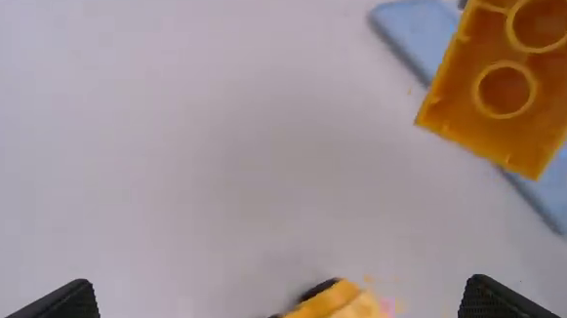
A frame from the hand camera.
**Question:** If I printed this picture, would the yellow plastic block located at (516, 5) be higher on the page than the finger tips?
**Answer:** Yes

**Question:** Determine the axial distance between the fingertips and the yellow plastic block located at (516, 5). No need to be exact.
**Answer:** 0.06 m

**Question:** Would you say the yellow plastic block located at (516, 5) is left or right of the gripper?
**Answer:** Right

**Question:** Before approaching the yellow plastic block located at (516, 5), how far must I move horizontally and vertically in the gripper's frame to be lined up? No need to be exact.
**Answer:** 0.07 m right, 0.06 m up

